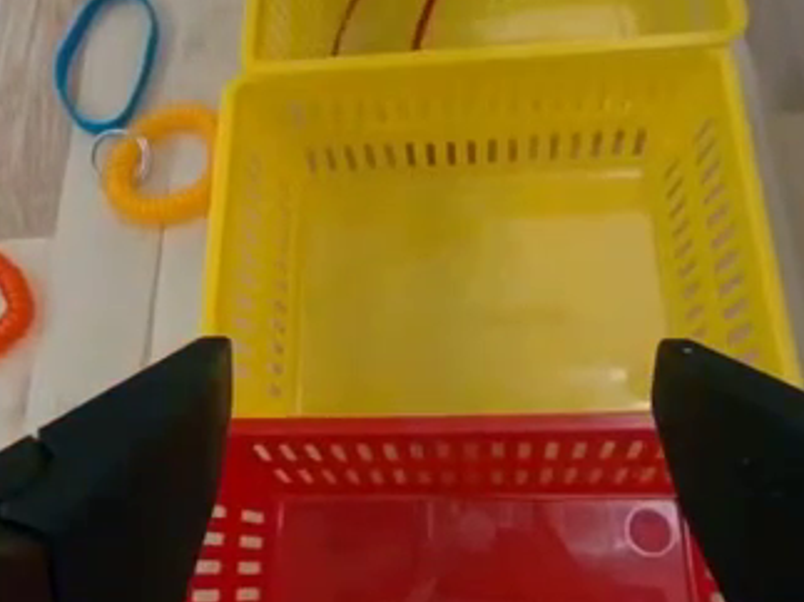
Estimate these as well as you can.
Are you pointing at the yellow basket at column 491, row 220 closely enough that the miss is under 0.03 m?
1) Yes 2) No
2
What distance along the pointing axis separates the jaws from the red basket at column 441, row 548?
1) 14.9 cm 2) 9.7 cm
2
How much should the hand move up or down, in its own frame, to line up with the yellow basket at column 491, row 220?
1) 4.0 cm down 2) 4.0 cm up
1
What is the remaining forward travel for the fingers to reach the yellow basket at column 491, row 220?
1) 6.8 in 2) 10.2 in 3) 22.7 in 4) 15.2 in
1
